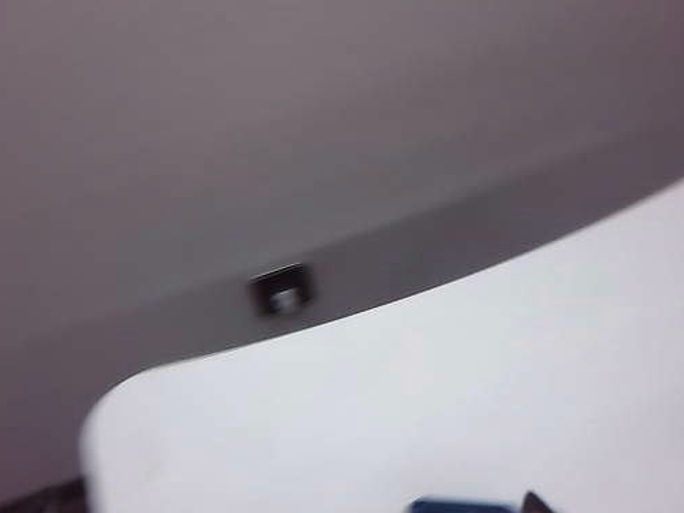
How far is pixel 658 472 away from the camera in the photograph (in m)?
0.385

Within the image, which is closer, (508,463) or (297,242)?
(508,463)

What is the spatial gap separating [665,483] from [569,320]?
13.1 centimetres

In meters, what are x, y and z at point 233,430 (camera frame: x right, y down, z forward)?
(-0.076, 0.122, 0.434)

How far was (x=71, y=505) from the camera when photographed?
1.134m

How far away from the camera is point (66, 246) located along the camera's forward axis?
0.734 m

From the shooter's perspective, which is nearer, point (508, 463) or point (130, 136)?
point (508, 463)

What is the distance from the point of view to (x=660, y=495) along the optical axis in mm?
375

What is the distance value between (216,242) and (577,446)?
54.8 cm

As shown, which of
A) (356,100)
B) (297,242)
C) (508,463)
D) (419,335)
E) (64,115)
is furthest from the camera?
(297,242)

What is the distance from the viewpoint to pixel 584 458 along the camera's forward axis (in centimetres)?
39.5

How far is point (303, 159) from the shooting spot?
786mm

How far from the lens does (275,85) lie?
2.289 feet

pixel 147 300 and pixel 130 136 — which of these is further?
pixel 147 300

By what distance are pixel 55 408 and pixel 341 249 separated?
484mm

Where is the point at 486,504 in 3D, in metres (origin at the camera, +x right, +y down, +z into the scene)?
(0.083, 0.143, 0.356)

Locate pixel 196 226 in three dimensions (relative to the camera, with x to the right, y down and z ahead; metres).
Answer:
(-0.185, -0.038, 0.791)

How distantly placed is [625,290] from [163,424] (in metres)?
0.363

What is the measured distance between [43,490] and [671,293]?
102.0 centimetres

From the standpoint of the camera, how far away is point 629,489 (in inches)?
14.95

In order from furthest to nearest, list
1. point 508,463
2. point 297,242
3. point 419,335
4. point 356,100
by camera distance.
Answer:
1. point 297,242
2. point 356,100
3. point 419,335
4. point 508,463

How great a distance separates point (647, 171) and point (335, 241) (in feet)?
1.954

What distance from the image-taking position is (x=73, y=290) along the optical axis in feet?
2.567
